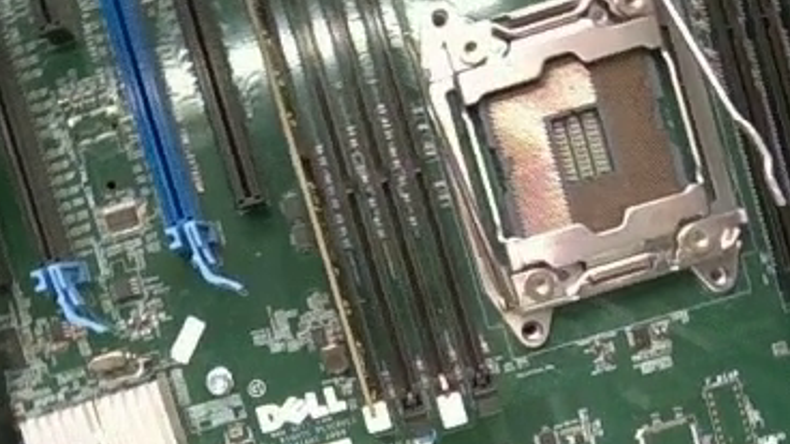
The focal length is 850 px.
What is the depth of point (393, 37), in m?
0.247
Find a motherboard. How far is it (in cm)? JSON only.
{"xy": [411, 155], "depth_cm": 24.6}
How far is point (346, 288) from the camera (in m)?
0.251
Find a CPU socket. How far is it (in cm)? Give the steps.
Location: (593, 187)
Opposite edges: (545, 2), (628, 287)
Apparent span = √((628 − 545)² + (287 − 2)²) = 297 px
Real span ≈ 8.4 cm
Distance = focal length × real span ÷ apparent span = 850 × 8.4 ÷ 297 = 24.0 cm
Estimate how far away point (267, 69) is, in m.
0.247
